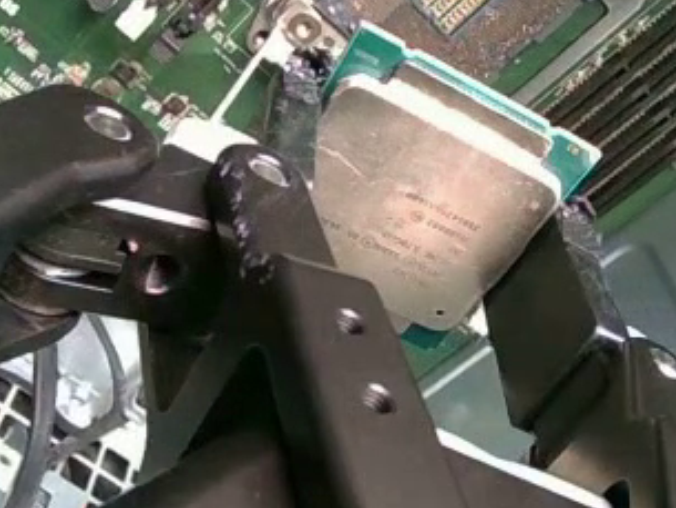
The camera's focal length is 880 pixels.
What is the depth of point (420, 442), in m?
0.079
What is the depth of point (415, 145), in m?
0.139
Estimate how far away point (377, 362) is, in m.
0.086
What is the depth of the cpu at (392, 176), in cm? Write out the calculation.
Physical size ≈ 4.0 cm
Edges: (317, 133), (521, 250)
Size in the image = √((521 − 317)² + (250 − 133)²) = 235 px
Depth = focal length × physical size ÷ size in the image = 880 × 4.0 ÷ 235 = 15.0 cm
